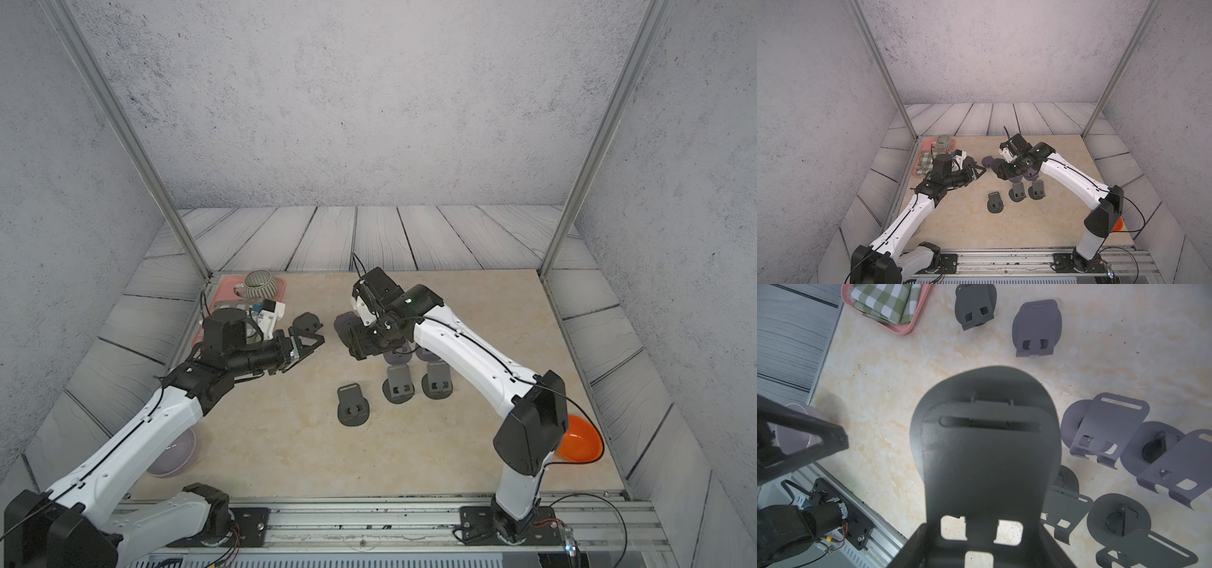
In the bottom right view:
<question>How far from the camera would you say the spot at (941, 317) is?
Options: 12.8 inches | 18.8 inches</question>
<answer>12.8 inches</answer>
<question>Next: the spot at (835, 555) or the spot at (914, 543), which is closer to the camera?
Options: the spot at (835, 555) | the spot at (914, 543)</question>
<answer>the spot at (914, 543)</answer>
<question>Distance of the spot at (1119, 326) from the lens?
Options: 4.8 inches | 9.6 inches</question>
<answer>9.6 inches</answer>
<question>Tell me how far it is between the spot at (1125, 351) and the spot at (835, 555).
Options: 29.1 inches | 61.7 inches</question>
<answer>29.1 inches</answer>
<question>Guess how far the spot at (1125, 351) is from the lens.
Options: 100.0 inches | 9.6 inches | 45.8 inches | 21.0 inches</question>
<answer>9.6 inches</answer>
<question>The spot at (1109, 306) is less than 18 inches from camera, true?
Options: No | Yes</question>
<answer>Yes</answer>
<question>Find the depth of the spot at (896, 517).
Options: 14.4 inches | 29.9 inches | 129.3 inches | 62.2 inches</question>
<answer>14.4 inches</answer>
